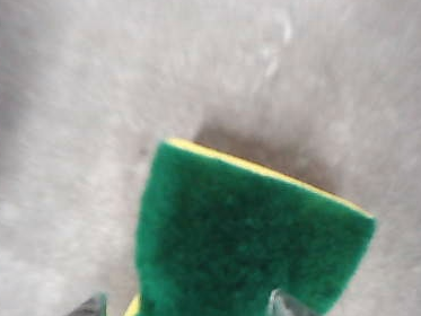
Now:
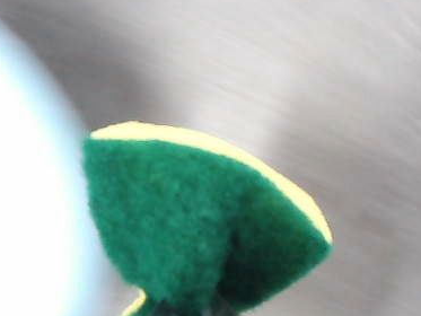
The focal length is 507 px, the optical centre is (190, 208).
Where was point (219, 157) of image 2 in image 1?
moved
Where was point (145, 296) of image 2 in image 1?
moved
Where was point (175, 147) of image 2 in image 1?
moved
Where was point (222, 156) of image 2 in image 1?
moved
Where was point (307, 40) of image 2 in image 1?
out of view
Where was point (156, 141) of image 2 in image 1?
moved
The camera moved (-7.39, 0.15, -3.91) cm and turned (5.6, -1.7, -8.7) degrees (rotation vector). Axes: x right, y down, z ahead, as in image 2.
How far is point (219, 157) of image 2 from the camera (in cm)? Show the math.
Match in image 1: it moved, so can't triangulate
Estimated depth: about 13.2 cm
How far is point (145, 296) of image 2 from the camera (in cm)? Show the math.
Match in image 1: it moved, so can't triangulate
Estimated depth: about 13.2 cm
